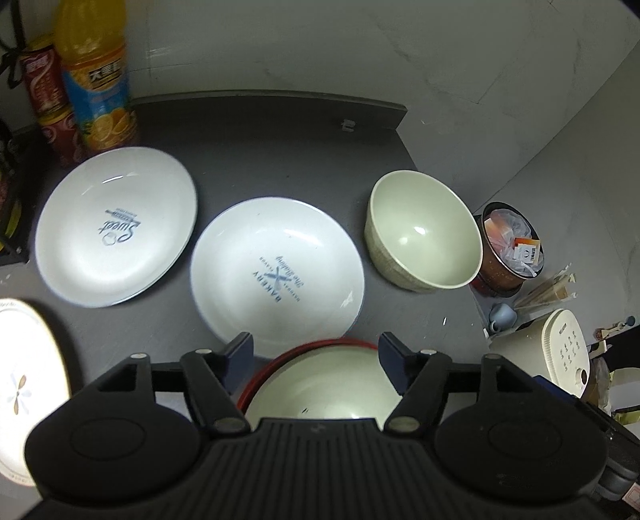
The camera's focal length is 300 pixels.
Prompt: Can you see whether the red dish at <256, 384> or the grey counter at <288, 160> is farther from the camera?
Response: grey counter

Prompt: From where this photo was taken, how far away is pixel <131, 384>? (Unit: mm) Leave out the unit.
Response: 78

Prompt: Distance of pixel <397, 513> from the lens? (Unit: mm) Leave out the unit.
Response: 34

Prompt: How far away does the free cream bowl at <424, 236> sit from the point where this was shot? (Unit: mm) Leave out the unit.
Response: 360

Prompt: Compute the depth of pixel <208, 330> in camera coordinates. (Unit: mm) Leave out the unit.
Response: 261

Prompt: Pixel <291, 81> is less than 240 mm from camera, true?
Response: nope

